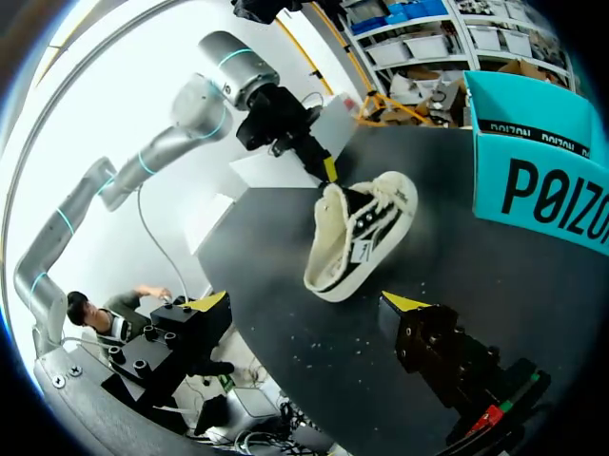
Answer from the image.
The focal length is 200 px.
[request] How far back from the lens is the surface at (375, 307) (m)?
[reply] 0.265
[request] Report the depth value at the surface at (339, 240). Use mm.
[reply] 334
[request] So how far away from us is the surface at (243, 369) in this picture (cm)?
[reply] 109.3
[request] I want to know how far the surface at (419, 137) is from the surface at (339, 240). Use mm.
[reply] 359
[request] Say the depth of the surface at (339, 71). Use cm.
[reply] 173.8
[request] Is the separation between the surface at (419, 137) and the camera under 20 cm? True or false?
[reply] False
